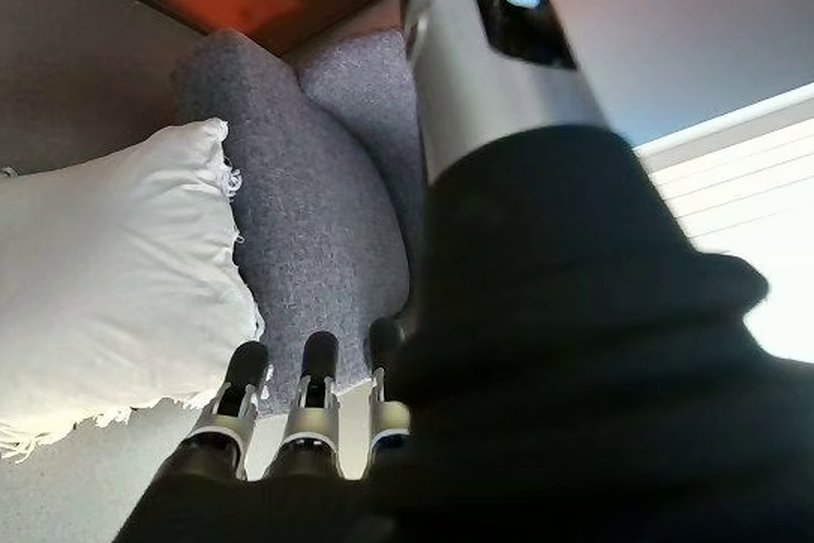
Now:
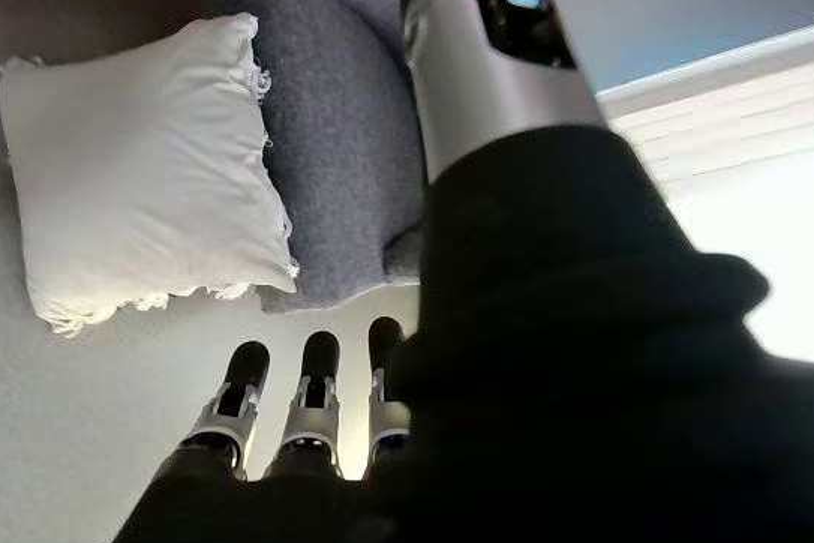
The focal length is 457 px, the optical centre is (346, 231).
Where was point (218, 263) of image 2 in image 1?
[183, 370]
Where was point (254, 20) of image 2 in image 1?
[224, 124]
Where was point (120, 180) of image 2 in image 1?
[82, 287]
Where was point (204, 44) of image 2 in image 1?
[174, 148]
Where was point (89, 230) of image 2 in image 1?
[45, 341]
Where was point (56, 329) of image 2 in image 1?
[4, 453]
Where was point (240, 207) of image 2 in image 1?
[208, 308]
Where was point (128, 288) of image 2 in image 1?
[85, 404]
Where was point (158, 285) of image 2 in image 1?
[118, 399]
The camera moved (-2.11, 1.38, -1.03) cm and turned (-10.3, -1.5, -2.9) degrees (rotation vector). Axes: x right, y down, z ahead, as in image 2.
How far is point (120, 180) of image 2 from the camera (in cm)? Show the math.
Same point in image 1: (82, 287)
Lens distortion: small
Without the rotation = (82, 287) rotated by (10.3, 1.5, 2.9) degrees = (98, 191)
Shift in x = 98 - 120 = -22 px
Pixels from centre = 98 - 346 = -248 px
Depth = (focal length × move right - pixels from centre × move ahead) / shift = (457 × (-2.11) - (-248) × (-1.03)) / (-22) = (-964.27 - 255.44) / (-22) = -1219.71 / (-22) = 55.4 cm
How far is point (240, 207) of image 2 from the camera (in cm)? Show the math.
Same point in image 1: (208, 308)
Lens distortion: small
Without the rotation = (208, 308) rotated by (10.3, 1.5, 2.9) degrees = (221, 218)
Shift in x = 221 - 240 = -19 px
Pixels from centre = 221 - 346 = -125 px
Depth = (focal length × move right - pixels from centre × move ahead) / shift = (457 × (-2.11) - (-125) × (-1.03)) / (-19) = (-964.27 - 128.75) / (-19) = -1093.02 / (-19) = 57.5 cm
